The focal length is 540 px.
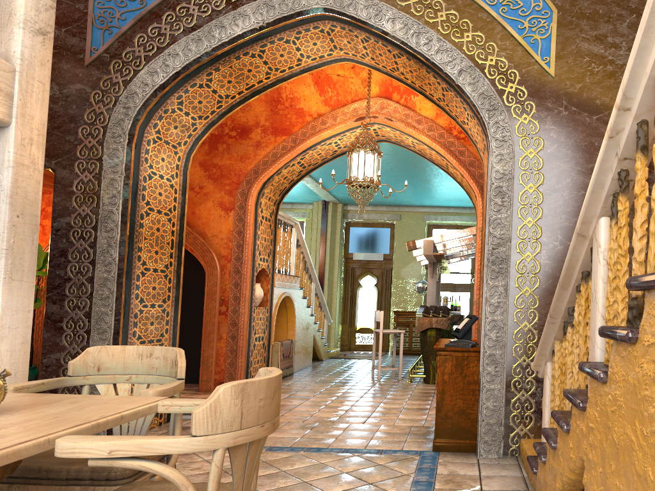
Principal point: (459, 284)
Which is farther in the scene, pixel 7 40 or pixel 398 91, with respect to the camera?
pixel 398 91

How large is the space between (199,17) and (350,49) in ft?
5.13

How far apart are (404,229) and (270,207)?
7.25m

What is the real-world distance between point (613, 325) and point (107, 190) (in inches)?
203

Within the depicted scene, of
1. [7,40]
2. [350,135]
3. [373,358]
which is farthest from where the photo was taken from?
[373,358]

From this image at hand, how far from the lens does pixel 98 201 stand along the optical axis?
5.44 m

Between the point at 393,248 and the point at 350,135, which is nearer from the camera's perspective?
the point at 350,135

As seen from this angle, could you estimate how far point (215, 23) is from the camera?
5.40 meters

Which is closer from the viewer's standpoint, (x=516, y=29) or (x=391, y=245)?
(x=516, y=29)

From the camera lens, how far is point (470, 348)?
5.38 meters

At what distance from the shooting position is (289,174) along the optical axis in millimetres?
9266

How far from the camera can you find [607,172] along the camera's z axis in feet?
8.45

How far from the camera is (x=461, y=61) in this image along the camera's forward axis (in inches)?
212

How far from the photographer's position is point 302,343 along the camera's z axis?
11.7m

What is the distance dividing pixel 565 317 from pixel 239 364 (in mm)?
6416

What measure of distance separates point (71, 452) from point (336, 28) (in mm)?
5267

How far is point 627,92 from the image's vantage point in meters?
2.20

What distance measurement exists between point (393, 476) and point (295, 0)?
4.67 m

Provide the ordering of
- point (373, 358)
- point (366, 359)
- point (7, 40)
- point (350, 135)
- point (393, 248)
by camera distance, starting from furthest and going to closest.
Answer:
point (393, 248) > point (366, 359) > point (373, 358) > point (350, 135) > point (7, 40)

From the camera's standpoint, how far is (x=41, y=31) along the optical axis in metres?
3.49

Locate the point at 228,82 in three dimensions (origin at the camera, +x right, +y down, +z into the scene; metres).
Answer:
(-2.59, -2.25, 6.04)

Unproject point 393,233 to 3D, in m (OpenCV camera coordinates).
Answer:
(-2.01, -1.55, 16.56)

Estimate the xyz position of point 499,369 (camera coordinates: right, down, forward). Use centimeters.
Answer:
(41, 82, 526)
